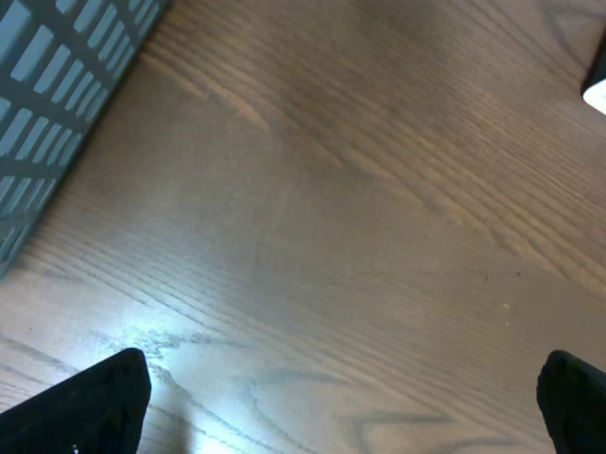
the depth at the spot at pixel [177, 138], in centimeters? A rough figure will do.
Somewhere near 36 centimeters.
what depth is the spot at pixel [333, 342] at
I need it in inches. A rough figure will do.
Maybe 15 inches.
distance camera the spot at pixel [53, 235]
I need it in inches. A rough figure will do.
Approximately 14 inches.
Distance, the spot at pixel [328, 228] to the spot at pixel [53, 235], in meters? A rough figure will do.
Looks like 0.23 meters.
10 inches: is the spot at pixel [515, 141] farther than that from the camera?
Yes.
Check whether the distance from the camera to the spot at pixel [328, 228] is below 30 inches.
Yes.
